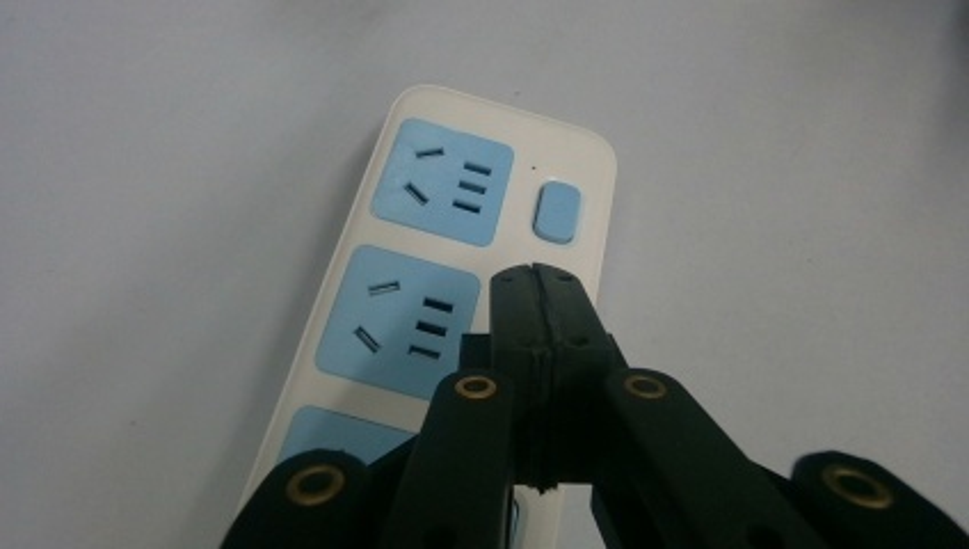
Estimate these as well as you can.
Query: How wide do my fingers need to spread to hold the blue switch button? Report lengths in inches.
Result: 0.4 in
